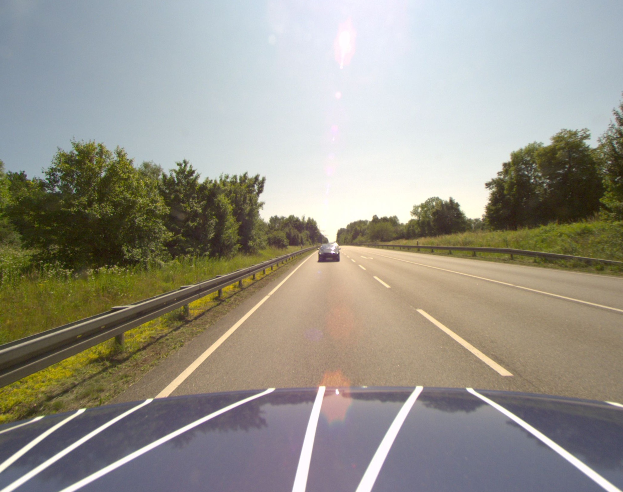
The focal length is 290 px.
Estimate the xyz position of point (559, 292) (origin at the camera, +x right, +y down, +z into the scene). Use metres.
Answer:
(6.88, 1.29, 7.72)

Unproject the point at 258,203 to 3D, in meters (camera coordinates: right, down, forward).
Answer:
(-4.36, -3.49, 23.86)

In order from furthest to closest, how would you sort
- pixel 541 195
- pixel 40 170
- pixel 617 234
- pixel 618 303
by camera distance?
1. pixel 541 195
2. pixel 617 234
3. pixel 40 170
4. pixel 618 303

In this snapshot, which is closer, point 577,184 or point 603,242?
point 603,242

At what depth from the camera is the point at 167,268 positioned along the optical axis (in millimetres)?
12547

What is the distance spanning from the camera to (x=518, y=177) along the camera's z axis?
33.1 m

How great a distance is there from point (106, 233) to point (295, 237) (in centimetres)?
6106

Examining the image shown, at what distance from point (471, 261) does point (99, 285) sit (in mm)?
18471

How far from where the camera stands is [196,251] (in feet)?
49.7

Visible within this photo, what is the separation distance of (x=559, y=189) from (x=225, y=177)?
107 feet

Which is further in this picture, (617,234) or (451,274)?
(617,234)

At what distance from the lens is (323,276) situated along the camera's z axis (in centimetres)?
1355

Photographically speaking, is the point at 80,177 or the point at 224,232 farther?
the point at 224,232

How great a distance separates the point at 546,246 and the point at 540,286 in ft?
37.2

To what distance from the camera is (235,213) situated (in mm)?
22253

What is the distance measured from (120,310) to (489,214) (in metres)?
43.0

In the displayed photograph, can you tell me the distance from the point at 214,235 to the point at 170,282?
6434 millimetres

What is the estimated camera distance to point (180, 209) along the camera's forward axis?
597 inches

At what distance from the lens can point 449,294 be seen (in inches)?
315

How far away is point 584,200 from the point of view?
25.7 meters

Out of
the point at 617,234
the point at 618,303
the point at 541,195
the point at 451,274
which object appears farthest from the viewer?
the point at 541,195

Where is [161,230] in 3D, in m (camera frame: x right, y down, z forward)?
(-6.46, -0.66, 12.68)

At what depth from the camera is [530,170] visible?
32434mm
